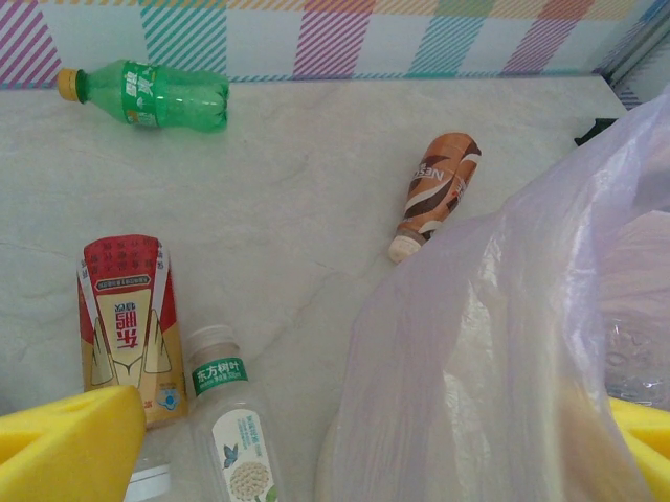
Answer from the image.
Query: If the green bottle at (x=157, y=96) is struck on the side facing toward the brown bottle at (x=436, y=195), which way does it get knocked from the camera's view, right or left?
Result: left
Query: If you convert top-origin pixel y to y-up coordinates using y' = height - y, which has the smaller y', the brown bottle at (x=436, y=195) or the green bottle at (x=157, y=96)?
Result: the brown bottle
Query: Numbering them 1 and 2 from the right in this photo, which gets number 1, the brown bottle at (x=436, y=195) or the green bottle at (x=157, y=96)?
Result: the brown bottle
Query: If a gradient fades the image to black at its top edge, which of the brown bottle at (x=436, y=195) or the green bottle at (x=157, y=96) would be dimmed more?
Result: the green bottle
